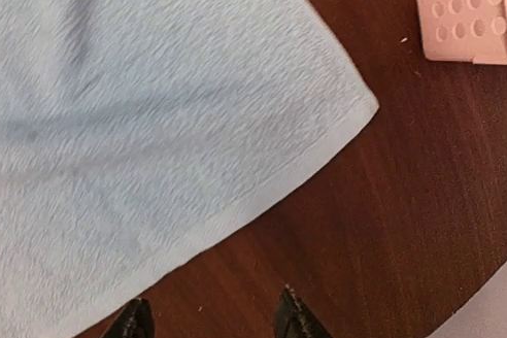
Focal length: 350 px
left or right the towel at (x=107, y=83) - Left.
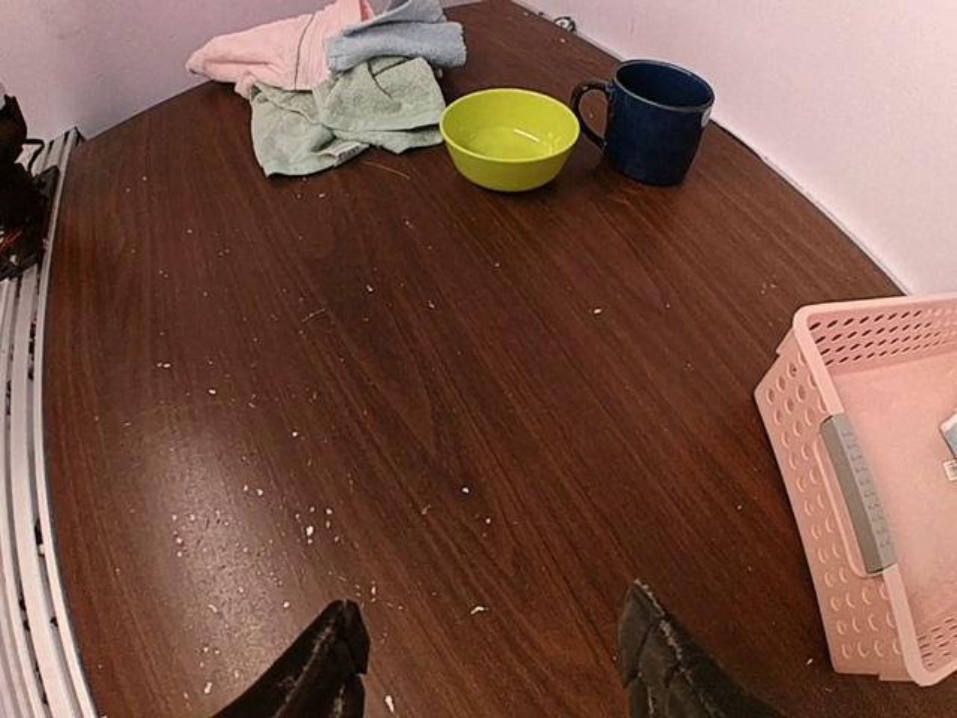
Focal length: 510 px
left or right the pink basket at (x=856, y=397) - Right.
